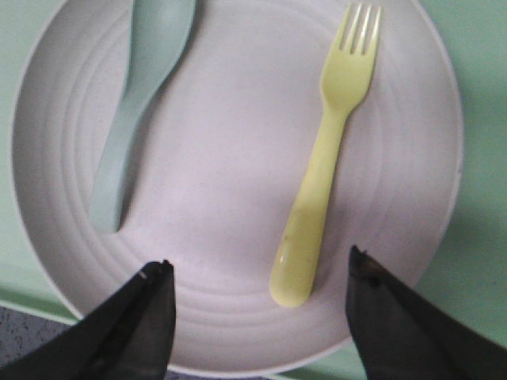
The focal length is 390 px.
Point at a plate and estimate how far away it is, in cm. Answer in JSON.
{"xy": [231, 124], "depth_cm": 22.1}
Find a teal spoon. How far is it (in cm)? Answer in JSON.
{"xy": [161, 27], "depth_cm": 21.4}
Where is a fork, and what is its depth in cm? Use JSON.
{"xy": [345, 78], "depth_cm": 21.2}
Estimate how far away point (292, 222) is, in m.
0.21
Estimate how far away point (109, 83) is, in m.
0.23
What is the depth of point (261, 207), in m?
0.22
